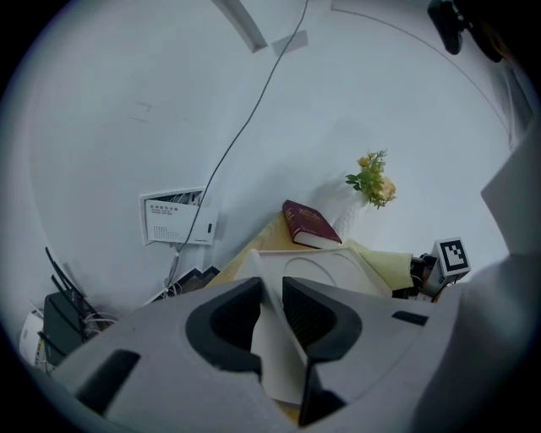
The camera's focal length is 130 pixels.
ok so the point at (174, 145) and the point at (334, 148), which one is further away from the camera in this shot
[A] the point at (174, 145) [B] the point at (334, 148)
[B] the point at (334, 148)
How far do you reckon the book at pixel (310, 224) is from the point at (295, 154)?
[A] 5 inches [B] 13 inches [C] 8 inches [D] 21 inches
[B] 13 inches
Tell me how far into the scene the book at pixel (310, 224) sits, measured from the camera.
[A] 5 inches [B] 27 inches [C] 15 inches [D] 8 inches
[C] 15 inches
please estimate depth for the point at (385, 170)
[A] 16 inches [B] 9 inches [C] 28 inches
[A] 16 inches
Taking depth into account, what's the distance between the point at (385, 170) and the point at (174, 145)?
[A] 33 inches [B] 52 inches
[A] 33 inches
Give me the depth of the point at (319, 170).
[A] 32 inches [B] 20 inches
[B] 20 inches
